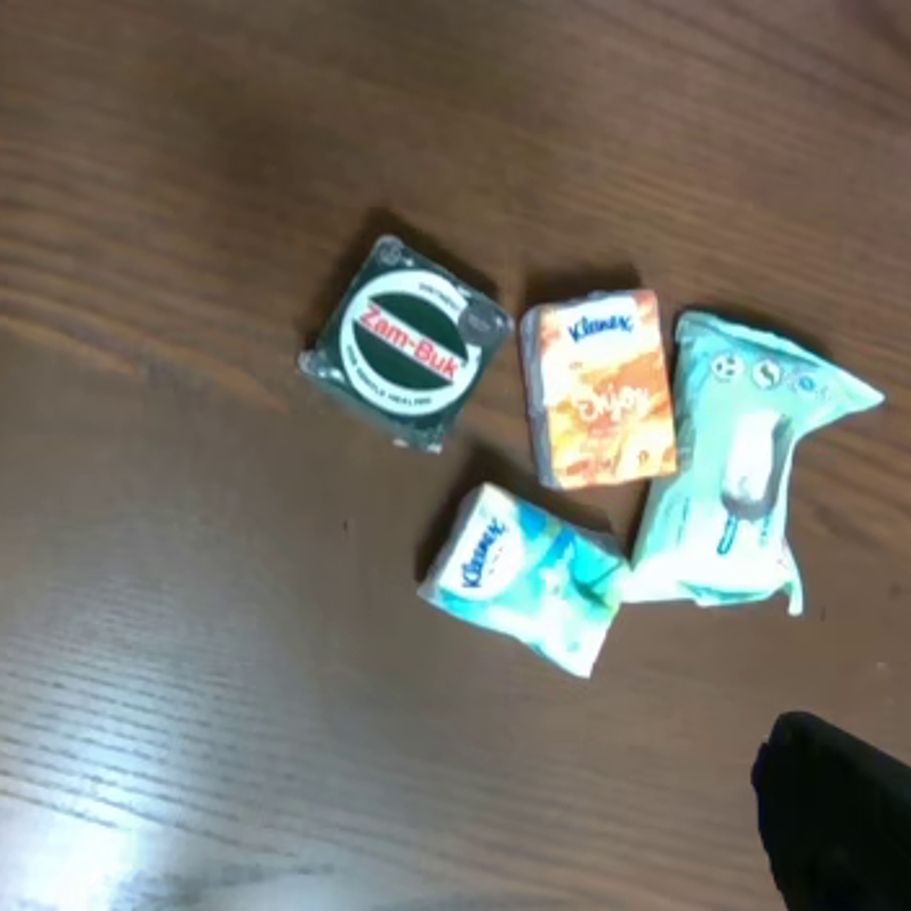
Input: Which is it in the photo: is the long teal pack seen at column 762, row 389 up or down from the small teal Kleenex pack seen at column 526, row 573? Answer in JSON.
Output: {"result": "up"}
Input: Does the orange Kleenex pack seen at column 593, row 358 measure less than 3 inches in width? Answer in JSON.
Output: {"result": true}
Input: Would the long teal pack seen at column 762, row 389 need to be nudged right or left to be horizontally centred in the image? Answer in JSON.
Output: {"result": "left"}
